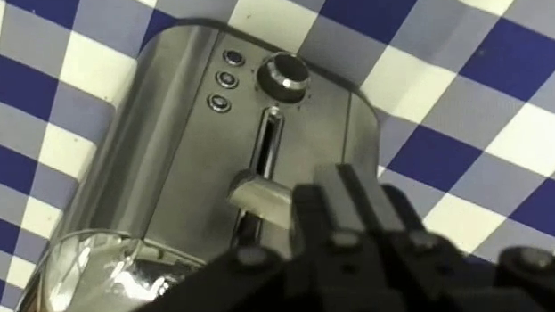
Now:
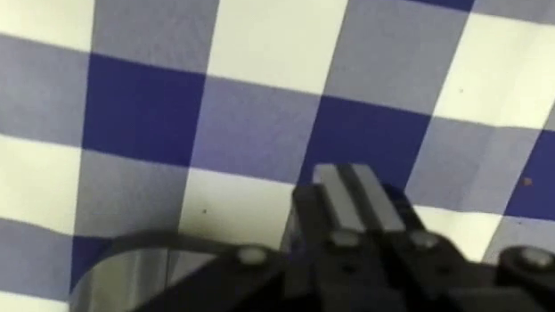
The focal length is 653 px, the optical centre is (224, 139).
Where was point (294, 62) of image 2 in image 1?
out of view
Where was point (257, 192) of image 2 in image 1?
[289, 11]
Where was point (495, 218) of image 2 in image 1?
[451, 75]
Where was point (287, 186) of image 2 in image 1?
[310, 14]
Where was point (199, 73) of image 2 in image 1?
out of view
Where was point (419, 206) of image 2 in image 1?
[399, 52]
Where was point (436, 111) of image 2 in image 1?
out of view
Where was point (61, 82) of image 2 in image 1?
out of view
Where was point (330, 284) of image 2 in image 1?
on the gripper
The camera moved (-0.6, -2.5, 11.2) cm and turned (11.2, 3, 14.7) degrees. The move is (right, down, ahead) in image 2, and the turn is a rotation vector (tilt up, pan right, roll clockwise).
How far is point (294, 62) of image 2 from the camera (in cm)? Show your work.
In image 1: out of view, so can't triangulate
Depth: about 24.0 cm
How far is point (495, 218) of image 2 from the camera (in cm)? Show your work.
In image 1: (451, 75)
Lens distortion: small
Without the rotation = (451, 75) rotated by (-11.2, -3, -14.7) degrees = (405, 152)
Shift in x = 405 - 495 = -90 px
Pixels from centre = 405 - 224 = 181 px
Depth = (focal length * move right - pixels from centre * move ahead) / shift = (653 * (-0.6) - 181 * 11.2) / (-90) = (-391.8 - 2027.2) / (-90) = -2419 / (-90) = 26.9 cm
